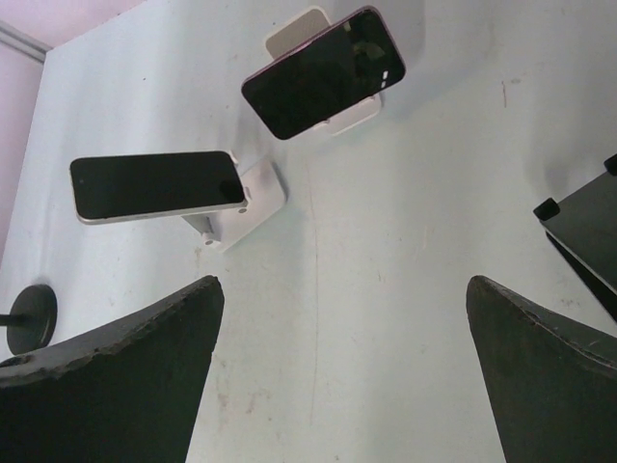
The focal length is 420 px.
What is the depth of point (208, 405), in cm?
44.6
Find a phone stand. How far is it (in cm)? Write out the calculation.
Position in the image: (226, 226)
Edge pixels: (203, 235), (278, 179)
Size in pixels = √((278 - 203)² + (235 - 179)²) = 94 px
Real size ≈ 10.6 cm
Depth = focal length × real size / size in pixels = 420 × 10.6 / 94 = 47.4 cm
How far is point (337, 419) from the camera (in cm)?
37.2
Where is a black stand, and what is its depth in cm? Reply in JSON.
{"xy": [30, 320], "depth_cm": 62.5}
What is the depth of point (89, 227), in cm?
62.5
